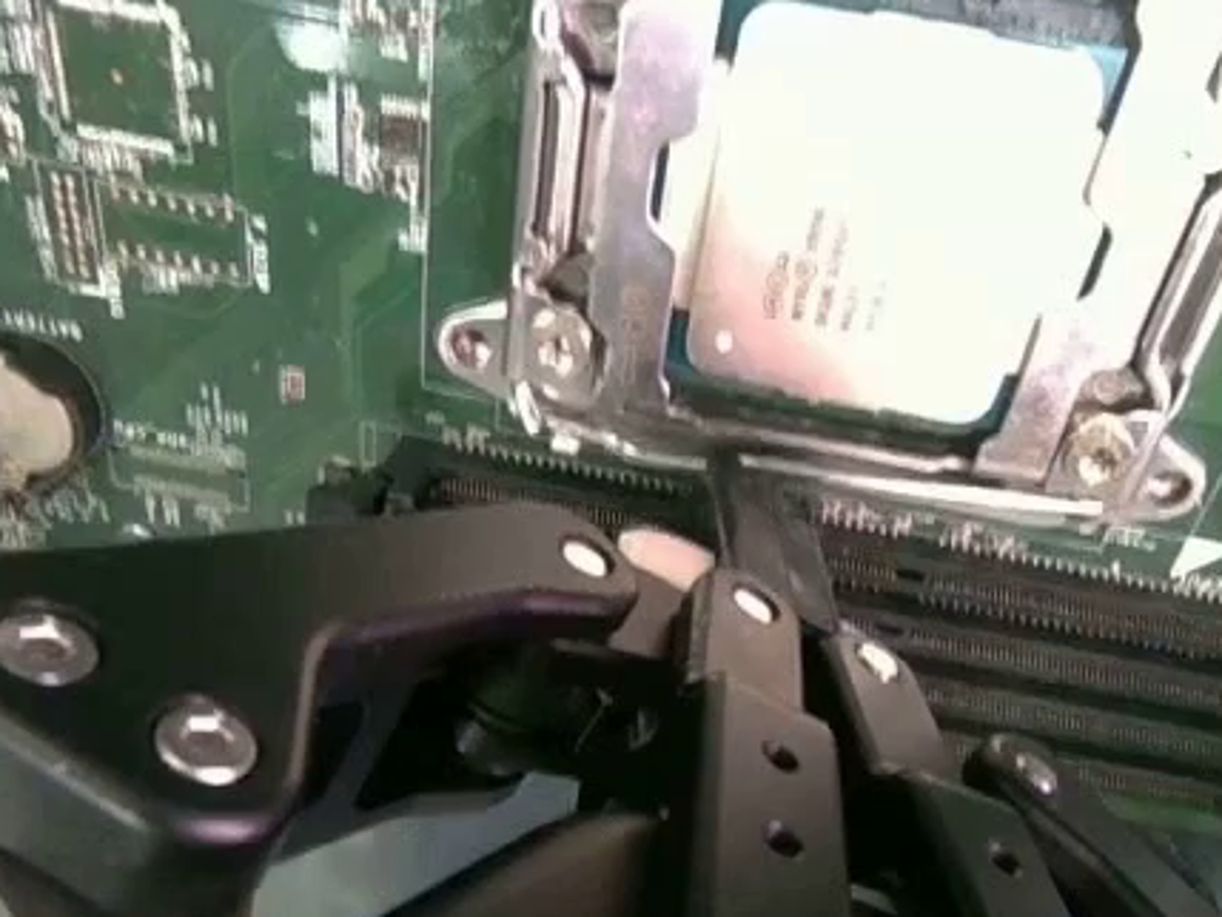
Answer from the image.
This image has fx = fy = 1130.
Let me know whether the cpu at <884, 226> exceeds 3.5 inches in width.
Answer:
no
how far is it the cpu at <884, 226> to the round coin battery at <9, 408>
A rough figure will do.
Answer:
12 centimetres
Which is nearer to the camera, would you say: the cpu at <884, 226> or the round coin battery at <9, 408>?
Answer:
the cpu
